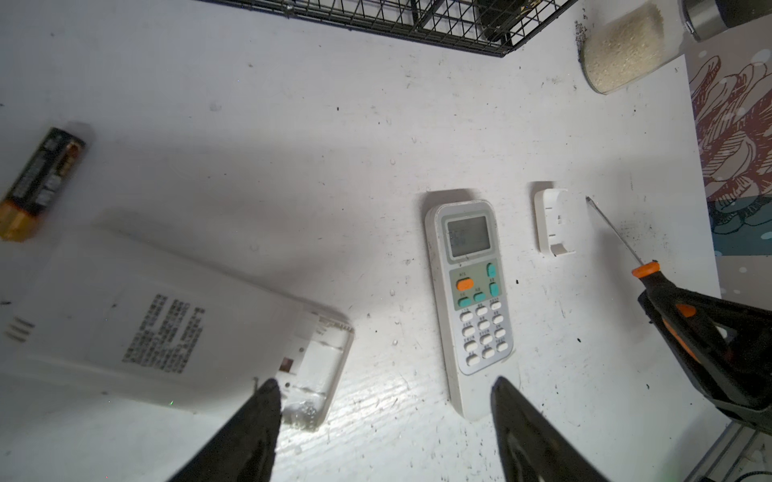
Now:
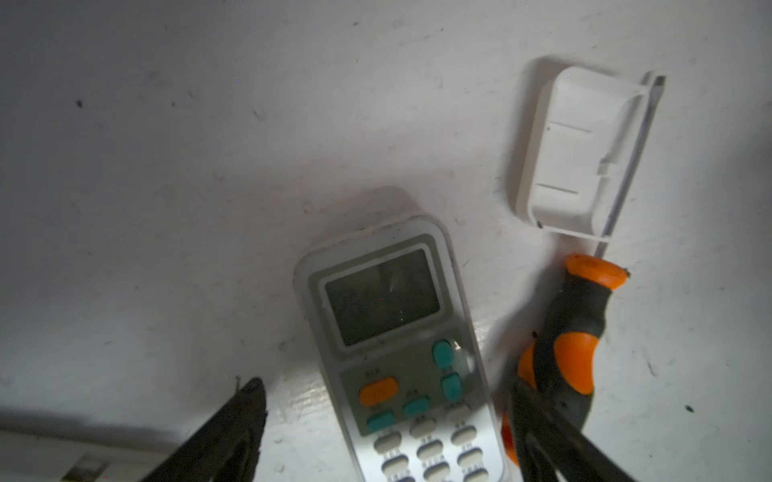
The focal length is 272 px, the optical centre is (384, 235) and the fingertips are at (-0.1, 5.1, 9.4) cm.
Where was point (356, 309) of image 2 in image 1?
[457, 239]
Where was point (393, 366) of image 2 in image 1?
[471, 273]
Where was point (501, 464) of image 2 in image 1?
[511, 341]
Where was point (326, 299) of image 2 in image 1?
[447, 230]
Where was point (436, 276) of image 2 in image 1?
[489, 230]
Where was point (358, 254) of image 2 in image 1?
[461, 211]
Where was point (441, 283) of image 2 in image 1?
[491, 235]
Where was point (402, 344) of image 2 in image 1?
[475, 261]
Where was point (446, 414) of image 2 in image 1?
[490, 305]
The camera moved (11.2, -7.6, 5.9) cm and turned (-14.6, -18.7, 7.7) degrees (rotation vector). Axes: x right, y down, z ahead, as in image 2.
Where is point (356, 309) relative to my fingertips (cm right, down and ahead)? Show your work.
In image 1: (457, 239)
Lens distortion: small
Without the rotation = (457, 239) rotated by (14.6, 18.7, -7.7) degrees = (566, 144)
Shift in x = 566 − 356 = 210 px
Pixels from centre = 566 − 384 = 182 px
Depth = (focal length × move right − pixels from centre × move ahead) / shift = (272 × 11.2 − 182 × 5.9) / 210 = (3046.4 − 1073.8) / 210 = 1972.6 / 210 = 9.4 cm
Right of the camera ≈ -1.0 cm
Down from the camera ≈ 2.4 cm
Offset = (right, down, depth) − fingertips = (-1.0, 2.4, 9.4) − (-0.1, 5.1, 9.4) = (-0.9, -2.7, 0.0) cm
Between the fingers? no
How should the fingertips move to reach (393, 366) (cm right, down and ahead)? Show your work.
In image 1: (471, 273)
Lens distortion: small
Without the rotation = (471, 273) rotated by (14.6, 18.7, -7.7) degrees = (586, 182)
Shift in x = 586 − 393 = 193 px
Pixels from centre = 586 − 384 = 202 px
Depth = (focal length × move right − pixels from centre × move ahead) / shift = (272 × 11.2 − 202 × 5.9) / 193 = (3046.4 − 1191.8) / 193 = 1854.6 / 193 = 9.6 cm
Right of the camera ≈ 0.3 cm
Down from the camera ≈ 4.4 cm
Offset = (right, down, depth) − fingertips = (0.3, 4.4, 9.6) − (-0.1, 5.1, 9.4) = (0.4, -0.7, 0.2) cm
Between the fingers? maybe
